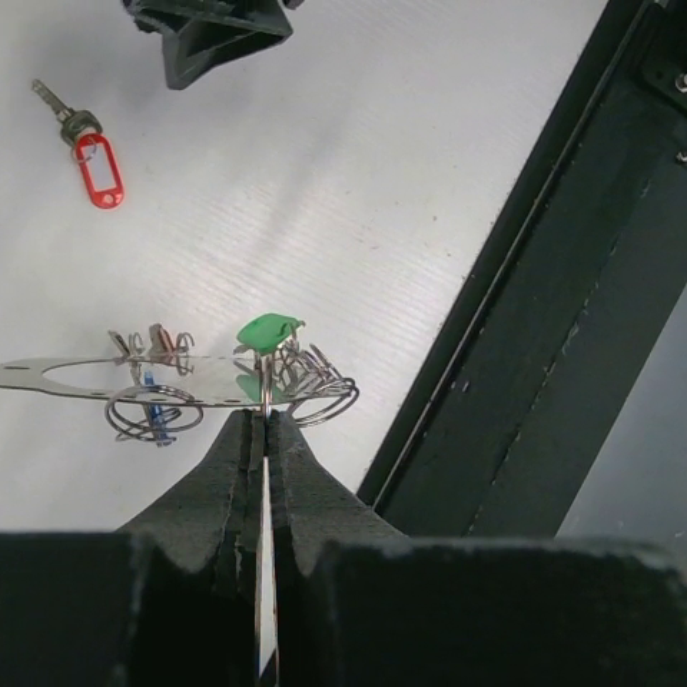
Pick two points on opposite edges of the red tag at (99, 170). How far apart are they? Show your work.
Physical size ≈ 4.8 cm
Edge pixels: (86, 135), (114, 206)
Apparent size = √((114 - 86)² + (206 - 135)²) = 76 px
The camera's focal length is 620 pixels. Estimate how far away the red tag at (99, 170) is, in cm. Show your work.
Depth = focal length · physical size / apparent size = 620 · 4.8 / 76 = 39.2 cm
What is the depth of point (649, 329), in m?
0.466
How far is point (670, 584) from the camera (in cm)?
3.2
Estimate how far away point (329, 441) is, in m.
0.428
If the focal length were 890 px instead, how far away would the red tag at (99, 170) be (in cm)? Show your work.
Depth = focal length · physical size / apparent size = 890 · 4.8 / 76 = 56.2 cm
